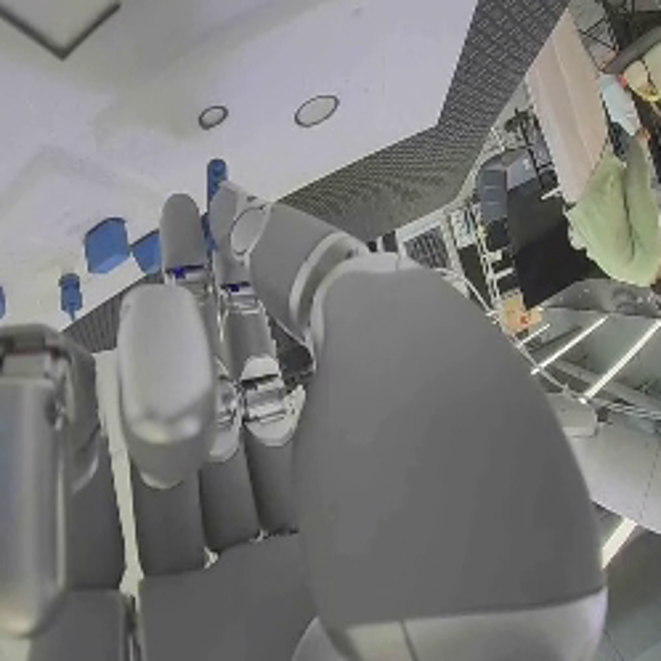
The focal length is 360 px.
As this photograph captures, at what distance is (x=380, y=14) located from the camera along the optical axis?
0.375 feet

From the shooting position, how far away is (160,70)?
0.093 meters

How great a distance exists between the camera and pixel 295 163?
207mm

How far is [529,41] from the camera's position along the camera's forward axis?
16.8 centimetres

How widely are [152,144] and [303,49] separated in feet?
0.222

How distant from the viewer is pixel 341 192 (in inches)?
12.31

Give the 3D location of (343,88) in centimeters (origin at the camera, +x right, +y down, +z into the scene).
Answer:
(0.7, -9.1, 15.3)

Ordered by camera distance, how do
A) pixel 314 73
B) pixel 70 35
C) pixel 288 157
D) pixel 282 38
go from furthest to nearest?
pixel 288 157, pixel 314 73, pixel 282 38, pixel 70 35

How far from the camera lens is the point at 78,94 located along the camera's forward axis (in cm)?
8.4

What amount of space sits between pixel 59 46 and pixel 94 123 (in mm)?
48

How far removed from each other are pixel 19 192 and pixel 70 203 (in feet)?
0.089

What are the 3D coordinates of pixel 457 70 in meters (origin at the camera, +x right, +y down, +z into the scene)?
(0.075, -0.121, 0.178)

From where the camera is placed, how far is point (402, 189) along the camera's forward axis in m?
0.388

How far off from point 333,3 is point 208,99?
5.4cm

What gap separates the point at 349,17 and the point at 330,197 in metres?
0.204

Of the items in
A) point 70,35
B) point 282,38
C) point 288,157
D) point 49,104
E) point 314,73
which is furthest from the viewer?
point 288,157

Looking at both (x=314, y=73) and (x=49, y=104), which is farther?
(x=314, y=73)

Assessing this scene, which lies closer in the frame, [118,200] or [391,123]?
[118,200]

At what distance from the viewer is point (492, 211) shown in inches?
68.59

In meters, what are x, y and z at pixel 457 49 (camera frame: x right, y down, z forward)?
(0.067, -0.117, 0.156)

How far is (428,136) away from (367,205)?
136 millimetres

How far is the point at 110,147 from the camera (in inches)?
4.48

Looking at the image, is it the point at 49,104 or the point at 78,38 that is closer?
the point at 78,38
